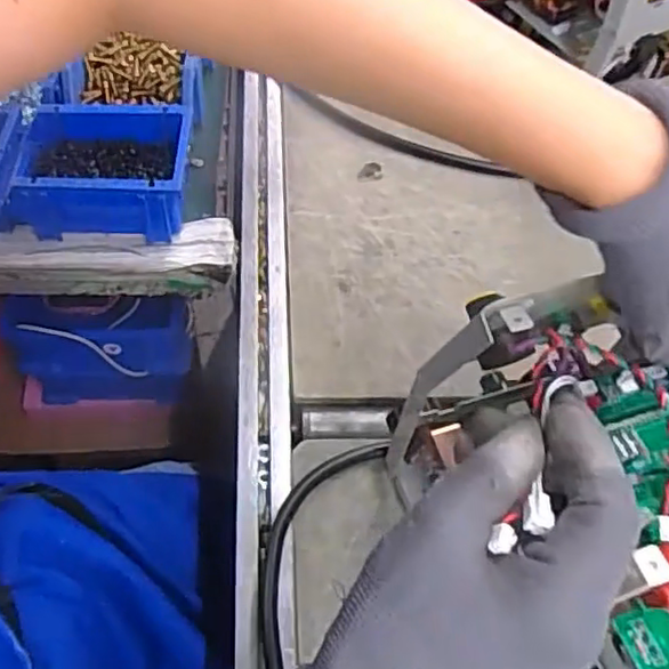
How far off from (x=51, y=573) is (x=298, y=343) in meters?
0.246

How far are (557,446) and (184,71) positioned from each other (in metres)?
0.477

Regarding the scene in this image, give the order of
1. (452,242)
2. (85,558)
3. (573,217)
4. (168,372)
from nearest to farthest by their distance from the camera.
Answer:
(573,217), (85,558), (452,242), (168,372)

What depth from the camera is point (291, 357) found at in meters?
0.559

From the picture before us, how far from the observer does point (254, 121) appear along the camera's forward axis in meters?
0.719

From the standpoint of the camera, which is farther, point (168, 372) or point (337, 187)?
point (168, 372)

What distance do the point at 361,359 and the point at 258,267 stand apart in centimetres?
12.4

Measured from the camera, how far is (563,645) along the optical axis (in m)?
0.262

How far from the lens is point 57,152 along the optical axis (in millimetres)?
586

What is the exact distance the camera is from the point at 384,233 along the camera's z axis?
0.646m

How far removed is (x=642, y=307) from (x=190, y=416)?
679 mm

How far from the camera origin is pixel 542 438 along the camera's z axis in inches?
11.72

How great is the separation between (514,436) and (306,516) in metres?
0.251

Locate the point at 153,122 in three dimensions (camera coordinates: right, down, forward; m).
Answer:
(-0.157, -0.183, 0.583)

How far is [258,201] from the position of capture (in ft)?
2.173

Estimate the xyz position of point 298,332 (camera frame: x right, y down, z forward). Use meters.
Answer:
(-0.031, -0.002, 0.573)

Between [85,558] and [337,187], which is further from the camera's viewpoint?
[337,187]

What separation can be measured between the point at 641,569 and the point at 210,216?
1.422ft

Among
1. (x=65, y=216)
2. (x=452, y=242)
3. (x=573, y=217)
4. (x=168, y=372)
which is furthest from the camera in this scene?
(x=168, y=372)

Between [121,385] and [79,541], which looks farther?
[121,385]

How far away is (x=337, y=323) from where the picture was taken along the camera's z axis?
23.31 inches

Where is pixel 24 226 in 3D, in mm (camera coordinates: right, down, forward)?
(-275, -95, 589)

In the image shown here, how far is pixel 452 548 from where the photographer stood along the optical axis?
27.2cm
